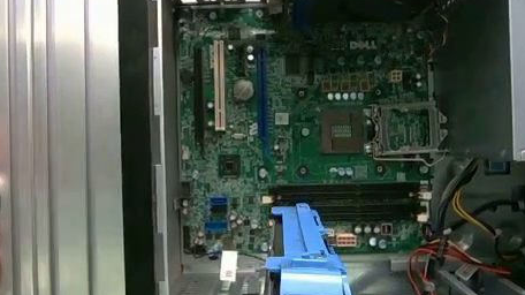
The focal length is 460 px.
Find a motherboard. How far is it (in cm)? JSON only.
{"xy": [317, 115], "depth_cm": 44.4}
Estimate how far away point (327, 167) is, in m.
0.444
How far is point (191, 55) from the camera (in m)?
0.443
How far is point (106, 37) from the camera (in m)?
0.462
